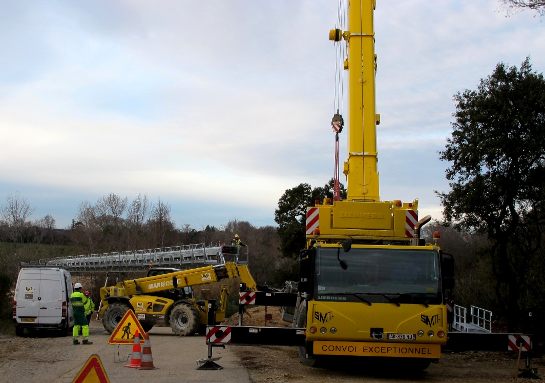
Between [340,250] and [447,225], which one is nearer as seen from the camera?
[340,250]

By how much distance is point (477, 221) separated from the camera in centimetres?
1580

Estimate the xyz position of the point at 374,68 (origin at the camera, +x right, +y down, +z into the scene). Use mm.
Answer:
(2320, -2794, 13453)

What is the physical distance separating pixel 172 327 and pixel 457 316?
356 inches

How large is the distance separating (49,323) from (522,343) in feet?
50.2

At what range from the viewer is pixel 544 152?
13.8 meters

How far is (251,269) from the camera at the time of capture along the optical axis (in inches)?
2616

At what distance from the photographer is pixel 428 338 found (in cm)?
929

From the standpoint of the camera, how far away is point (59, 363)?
39.6ft

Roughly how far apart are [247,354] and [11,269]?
41671mm

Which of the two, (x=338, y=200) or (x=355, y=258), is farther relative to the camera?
(x=338, y=200)

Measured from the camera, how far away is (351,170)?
1291 centimetres

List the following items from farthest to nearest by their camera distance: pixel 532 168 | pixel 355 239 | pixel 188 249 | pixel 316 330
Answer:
pixel 188 249, pixel 532 168, pixel 355 239, pixel 316 330

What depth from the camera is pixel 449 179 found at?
16047 mm

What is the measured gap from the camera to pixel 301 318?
1082cm

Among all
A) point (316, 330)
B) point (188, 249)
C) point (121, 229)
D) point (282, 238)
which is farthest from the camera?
point (121, 229)

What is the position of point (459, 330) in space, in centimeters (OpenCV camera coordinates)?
(529, 393, 1670)

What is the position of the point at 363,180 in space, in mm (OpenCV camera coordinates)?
(1981, -233, 12773)

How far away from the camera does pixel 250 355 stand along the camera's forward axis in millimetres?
13172

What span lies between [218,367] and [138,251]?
4019 centimetres

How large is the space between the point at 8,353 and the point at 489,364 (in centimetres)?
1103

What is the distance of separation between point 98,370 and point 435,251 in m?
5.95

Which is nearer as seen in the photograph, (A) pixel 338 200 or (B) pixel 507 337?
(B) pixel 507 337
